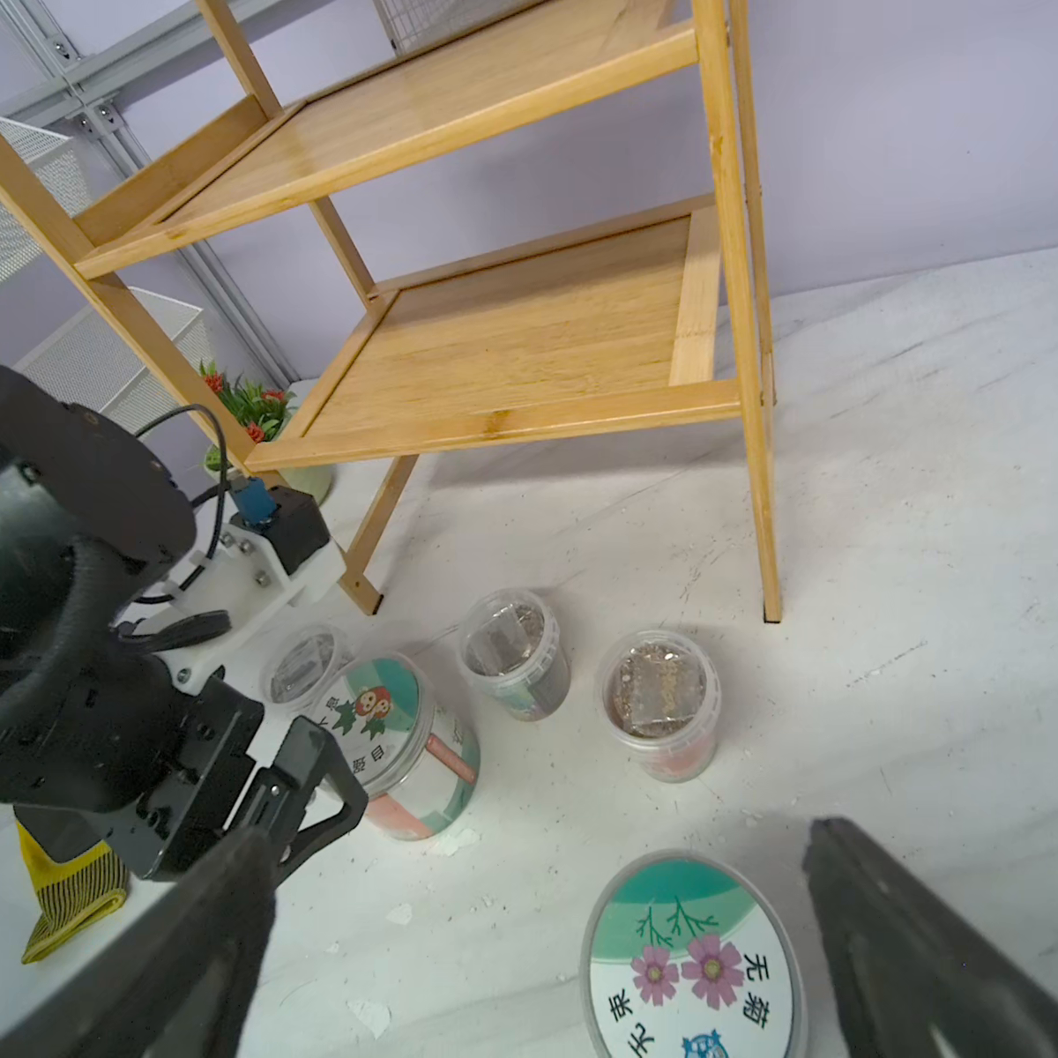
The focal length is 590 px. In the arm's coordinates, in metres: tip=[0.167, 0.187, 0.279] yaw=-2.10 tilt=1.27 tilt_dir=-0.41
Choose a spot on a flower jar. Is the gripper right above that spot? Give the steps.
Flower jar: pixel (693, 962)
Spot straight below the gripper: (722, 1022)
Offset right in the image ~ -0.006 m
Offset up in the image ~ 0.017 m
Image right, in the arm's axes = (cos(yaw), sin(yaw)) = (cos(-2.10), sin(-2.10)) = (-0.505, -0.863)
Image up, in the arm's axes = (-sin(yaw), cos(yaw)) = (0.863, -0.505)
Move = offset right * image right + offset up * image up = -0.006 * (-0.505, -0.863) + 0.017 * (0.863, -0.505) = (0.018, -0.003) m
Target = tip + move = (0.167, 0.187) + (0.018, -0.003) = (0.185, 0.184) m
Distance to move = sqrt(0.018**2 + (-0.003)**2) = 0.018 m
Lined up (within 0.02 m)? 0.018 < 0.02, so yes
